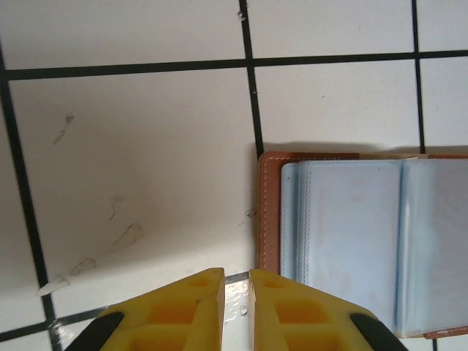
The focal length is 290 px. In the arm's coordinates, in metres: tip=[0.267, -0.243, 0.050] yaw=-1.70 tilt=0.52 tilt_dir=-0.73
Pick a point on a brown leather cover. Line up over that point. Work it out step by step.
Brown leather cover: pixel (272, 161)
Going straight down, the gripper lands at: (208, 247)
Error right in the picture ≈ 0.028 m
Error up in the picture ≈ 0.040 m
Picture right, in the arm's axes = (cos(yaw), sin(yaw)) = (cos(-1.70), sin(-1.70)) = (-0.129, -0.992)
Picture up, in the arm's axes = (-sin(yaw), cos(yaw)) = (0.992, -0.129)
Move = error right × picture right + error up × picture up = 0.028 × (-0.129, -0.992) + 0.040 × (0.992, -0.129) = (0.036, -0.033) m
Target = tip + move = (0.267, -0.243) + (0.036, -0.033) = (0.303, -0.276) m
Length of the move = √(0.036² + (-0.033)²) = 0.049 m
Lined up before the move (within 0.02 m)? 0.049 ≥ 0.02, so no
